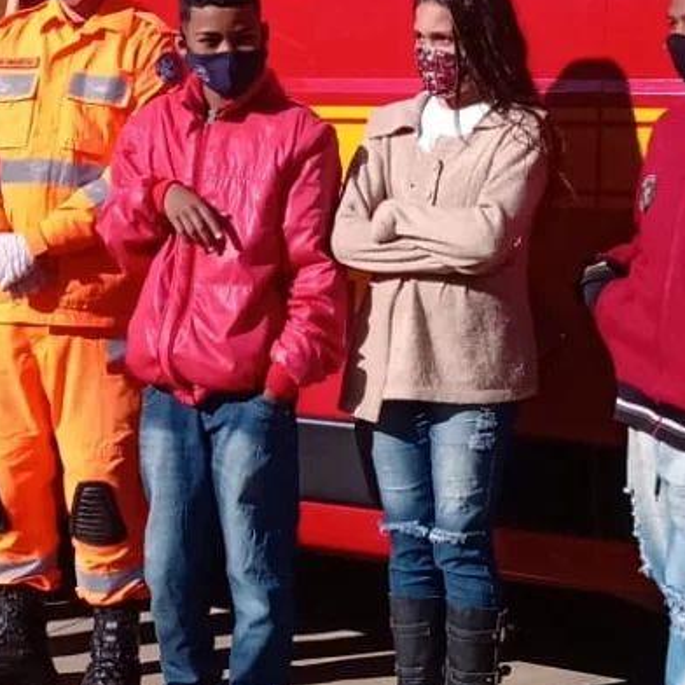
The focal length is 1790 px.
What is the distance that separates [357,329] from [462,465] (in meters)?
0.36

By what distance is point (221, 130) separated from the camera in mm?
3695

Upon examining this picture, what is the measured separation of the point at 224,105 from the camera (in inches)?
145

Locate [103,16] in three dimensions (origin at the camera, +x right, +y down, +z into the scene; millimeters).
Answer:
(-555, -758, 4127)

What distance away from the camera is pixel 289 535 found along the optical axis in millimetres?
3721

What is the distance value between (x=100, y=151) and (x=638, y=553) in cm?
151

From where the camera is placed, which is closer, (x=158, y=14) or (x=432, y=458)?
(x=432, y=458)

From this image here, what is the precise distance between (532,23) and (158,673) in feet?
6.23

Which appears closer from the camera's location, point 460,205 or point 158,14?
point 460,205

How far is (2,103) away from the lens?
414 cm

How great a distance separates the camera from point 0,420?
4.17m

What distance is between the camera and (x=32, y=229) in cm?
407

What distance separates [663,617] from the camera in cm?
502

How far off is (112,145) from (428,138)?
0.83 metres

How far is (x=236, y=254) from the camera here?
3.62 meters

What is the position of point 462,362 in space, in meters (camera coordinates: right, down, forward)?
(0.24, 0.04, 3.53)

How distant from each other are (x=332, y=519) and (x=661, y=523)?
41.4 inches

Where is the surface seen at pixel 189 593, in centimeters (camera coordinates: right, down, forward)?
(-32, 53, 380)

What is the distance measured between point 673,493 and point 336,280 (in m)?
0.79

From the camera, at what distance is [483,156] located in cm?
355
